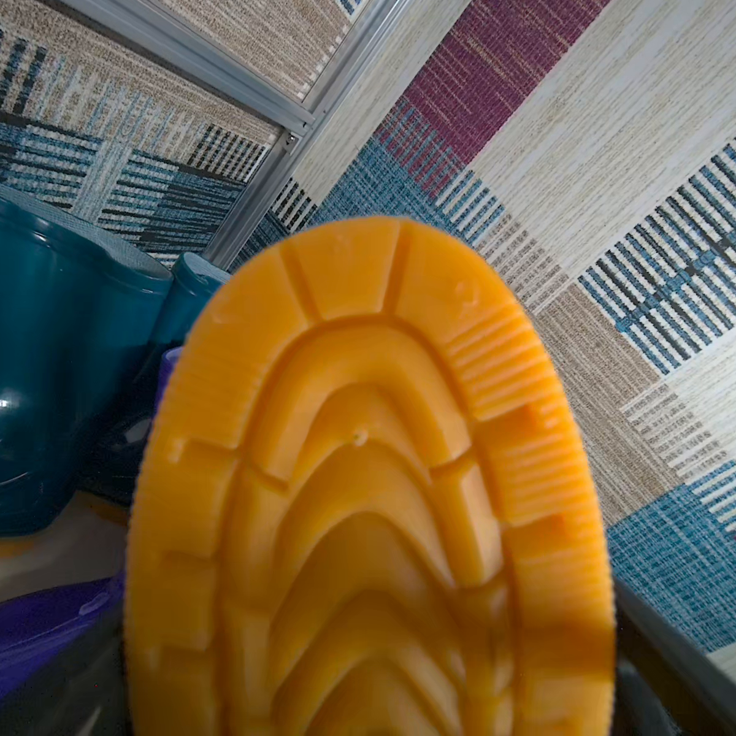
> Which direction and how far sideways to align the fingertips with the teal boot at pixel 40,300? No need to be exact.
left 25 centimetres
> 40 centimetres forward along the gripper axis — would that still leave it short of the teal boot at pixel 40,300? True or false?
false
